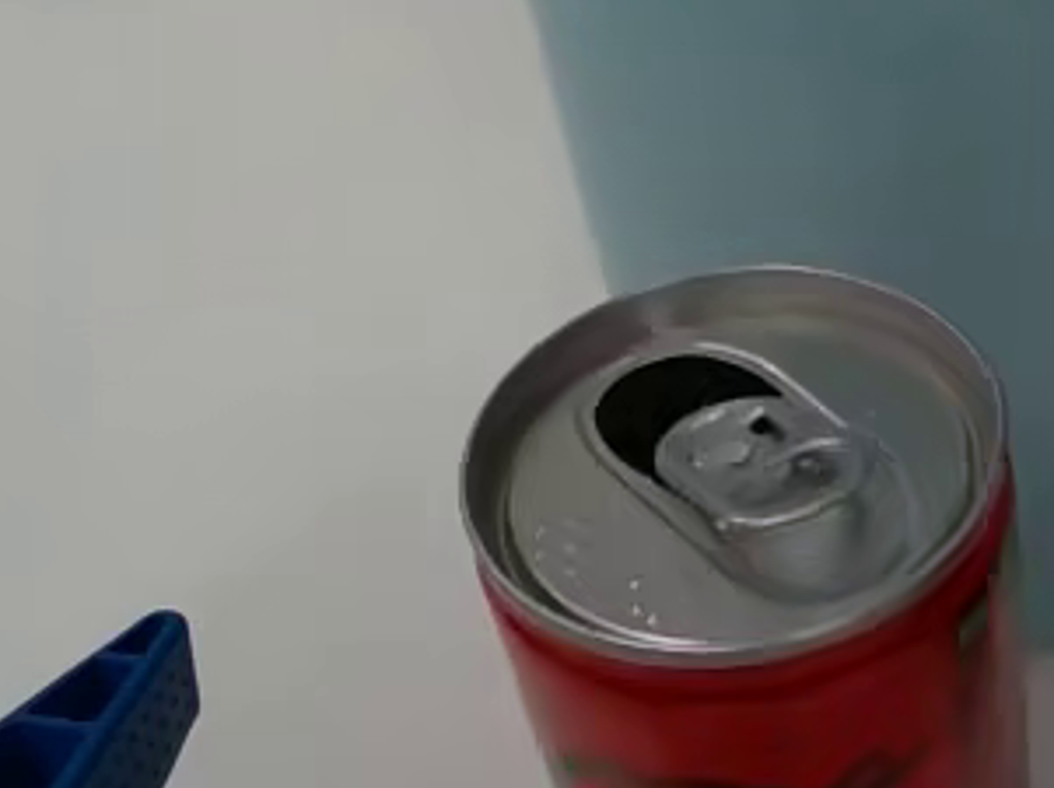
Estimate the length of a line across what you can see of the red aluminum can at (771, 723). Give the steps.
Actual size ~ 4.6 cm
Edges: (554, 786), (1015, 654)
Size in the image = sqrt((1015 - 554)**2 + (786 - 654)**2) = 480 px
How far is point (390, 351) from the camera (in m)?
0.321
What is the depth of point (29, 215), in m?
0.404
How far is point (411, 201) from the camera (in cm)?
37.6
